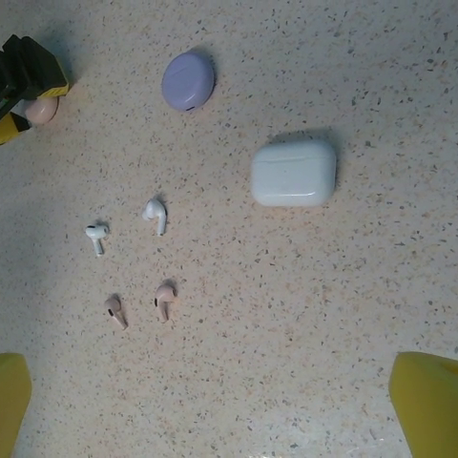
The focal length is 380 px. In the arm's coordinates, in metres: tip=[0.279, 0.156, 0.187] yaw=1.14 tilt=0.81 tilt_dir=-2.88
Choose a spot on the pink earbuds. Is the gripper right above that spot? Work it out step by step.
Pink earbuds: at (166, 300)
Where the gripper would land: (362, 316)
Error right in the image ≈ -0.157 m
Error up in the image ≈ 0.008 m
Image right, in the arm's axes = (cos(yaw), sin(yaw)) = (cos(1.14), sin(1.14)) = (0.418, 0.909)
Image up, in the arm's axes = (-sin(yaw), cos(yaw)) = (-0.909, 0.418)
Move = error right × image right + error up × image up = -0.157 × (0.418, 0.909) + 0.008 × (-0.909, 0.418) = (-0.073, -0.139) m
Goal = tip + move = (0.279, 0.156) + (-0.073, -0.139) = (0.206, 0.017) m
Length of the move = √((-0.073)² + (-0.139)²) = 0.157 m
Lined up (within 0.02 m)? 0.157 ≥ 0.02, so no
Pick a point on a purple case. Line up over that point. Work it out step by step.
Purple case: at (187, 79)
Where the gripper would land: (362, 316)
Error right in the image ≈ -0.119 m
Error up in the image ≈ 0.189 m
Image right, in the arm's axes = (cos(yaw), sin(yaw)) = (cos(1.14), sin(1.14)) = (0.418, 0.909)
Image up, in the arm's axes = (-sin(yaw), cos(yaw)) = (-0.909, 0.418)
Move = error right × image right + error up × image up = -0.119 × (0.418, 0.909) + 0.189 × (-0.909, 0.418) = (-0.222, -0.029) m
Goal = tip + move = (0.279, 0.156) + (-0.222, -0.029) = (0.057, 0.127) m
Length of the move = √((-0.222)² + (-0.029)²) = 0.224 m
Lined up to begin with (within 0.02 m)? 0.224 ≥ 0.02, so no
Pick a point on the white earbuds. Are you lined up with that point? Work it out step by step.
White earbuds: at (155, 208)
Where the gripper would land: (362, 316)
Error right in the image ≈ -0.164 m
Error up in the image ≈ 0.088 m
Image right, in the arm's axes = (cos(yaw), sin(yaw)) = (cos(1.14), sin(1.14)) = (0.418, 0.909)
Image up, in the arm's axes = (-sin(yaw), cos(yaw)) = (-0.909, 0.418)
Move = error right × image right + error up × image up = -0.164 × (0.418, 0.909) + 0.088 × (-0.909, 0.418) = (-0.149, -0.112) m
Goal = tip + move = (0.279, 0.156) + (-0.149, -0.112) = (0.130, 0.044) m
Length of the move = √((-0.149)² + (-0.112)²) = 0.186 m
Lined up (within 0.02 m)? 0.186 ≥ 0.02, so no
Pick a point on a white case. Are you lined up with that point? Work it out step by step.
White case: at (295, 173)
Where the gripper would land: (362, 316)
Error right in the image ≈ -0.031 m
Error up in the image ≈ 0.094 m
Image right, in the arm's axes = (cos(yaw), sin(yaw)) = (cos(1.14), sin(1.14)) = (0.418, 0.909)
Image up, in the arm's axes = (-sin(yaw), cos(yaw)) = (-0.909, 0.418)
Move = error right × image right + error up × image up = -0.031 × (0.418, 0.909) + 0.094 × (-0.909, 0.418) = (-0.098, 0.011) m
Goal = tip + move = (0.279, 0.156) + (-0.098, 0.011) = (0.181, 0.167) m
Length of the move = √((-0.098)² + 0.011²) = 0.099 m
Lined up (within 0.02 m)? 0.099 ≥ 0.02, so no
